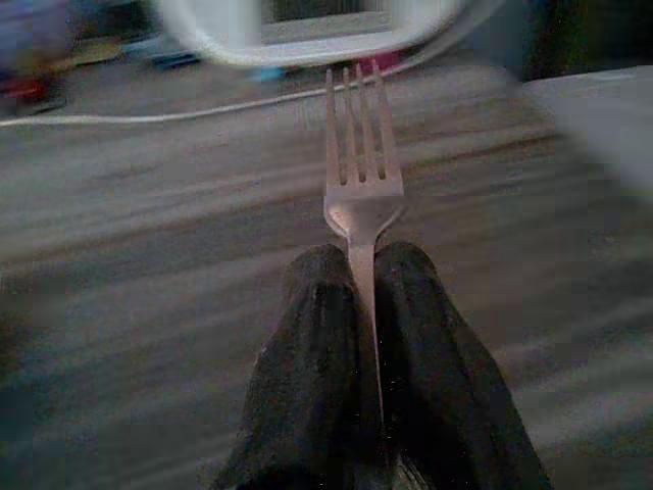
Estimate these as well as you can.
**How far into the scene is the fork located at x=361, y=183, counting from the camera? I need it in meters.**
0.121 meters

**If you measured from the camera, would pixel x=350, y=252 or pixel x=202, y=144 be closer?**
Pixel x=350, y=252

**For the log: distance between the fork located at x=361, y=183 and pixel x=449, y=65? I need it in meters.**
0.274 meters

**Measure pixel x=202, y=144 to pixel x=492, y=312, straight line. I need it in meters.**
0.222 meters

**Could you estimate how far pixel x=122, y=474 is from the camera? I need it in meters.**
0.125 meters

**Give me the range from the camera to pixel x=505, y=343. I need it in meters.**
0.145 meters

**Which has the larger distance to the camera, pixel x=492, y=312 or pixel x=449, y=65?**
Pixel x=449, y=65

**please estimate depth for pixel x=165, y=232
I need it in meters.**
0.215 meters

